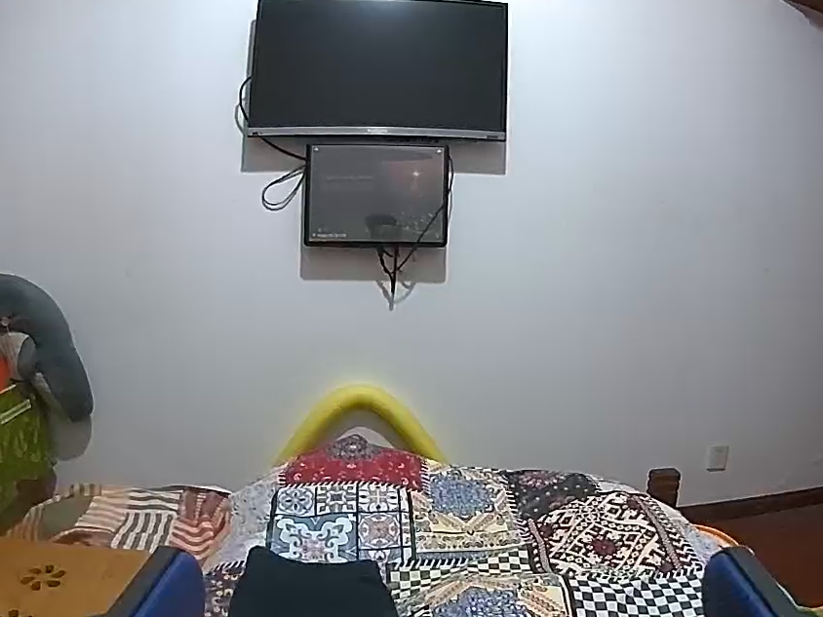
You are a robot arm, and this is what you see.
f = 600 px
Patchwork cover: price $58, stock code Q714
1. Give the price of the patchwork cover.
$58
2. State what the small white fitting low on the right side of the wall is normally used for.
It looks like a power outlet, used for plugging in electrical devices.
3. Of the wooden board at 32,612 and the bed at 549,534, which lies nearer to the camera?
the wooden board
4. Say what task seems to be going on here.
Unclear, perhaps tidying bedding
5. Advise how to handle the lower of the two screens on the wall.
Hold it by its frame, avoid pressing on the glass, and don't tug its dangling cables.
